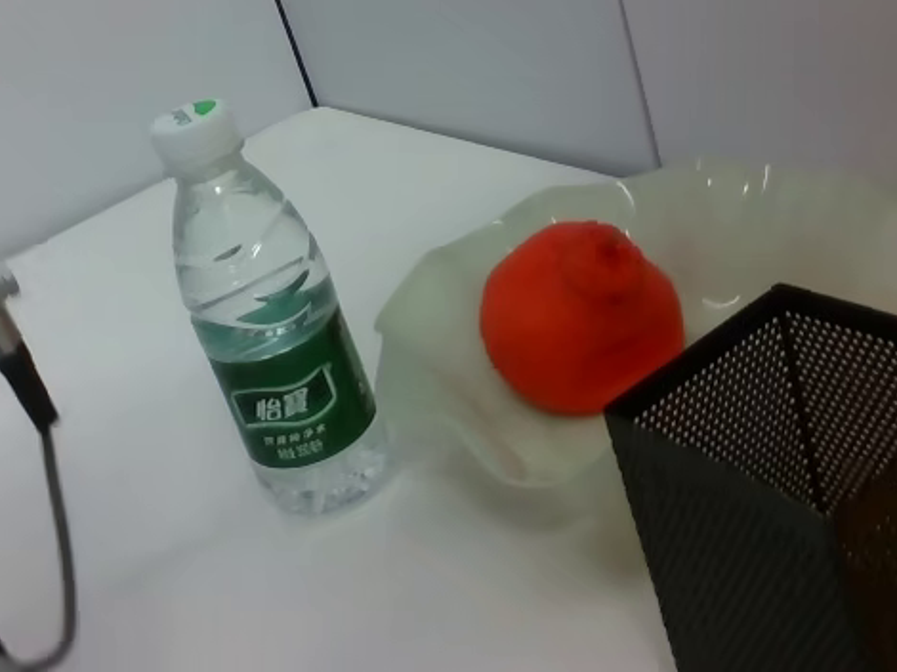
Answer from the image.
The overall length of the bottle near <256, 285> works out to 17.9 centimetres.
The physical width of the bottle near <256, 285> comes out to 5.8 centimetres.
